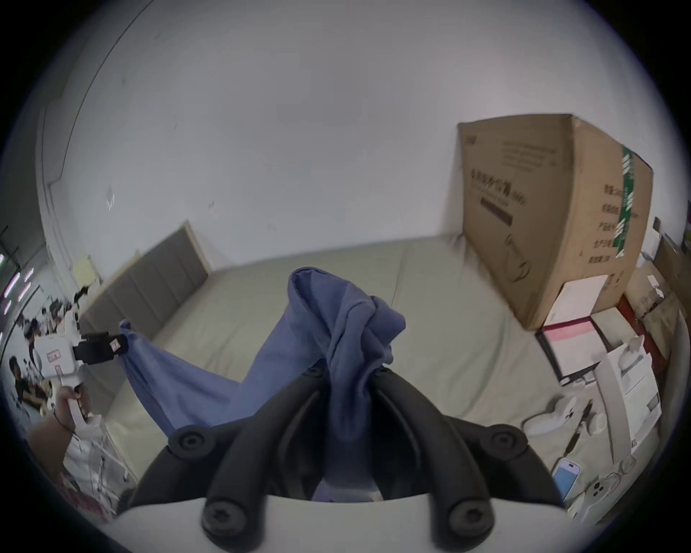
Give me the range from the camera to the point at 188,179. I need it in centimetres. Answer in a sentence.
The estimated depth of the point at 188,179 from the camera is 85.6 centimetres.
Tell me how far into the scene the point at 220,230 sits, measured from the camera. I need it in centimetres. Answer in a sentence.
The camera is separated from the point at 220,230 by 102.6 centimetres.
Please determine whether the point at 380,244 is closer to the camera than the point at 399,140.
no
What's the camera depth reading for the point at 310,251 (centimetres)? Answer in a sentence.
The estimated depth of the point at 310,251 from the camera is 103.1 centimetres.
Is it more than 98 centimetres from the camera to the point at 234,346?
no
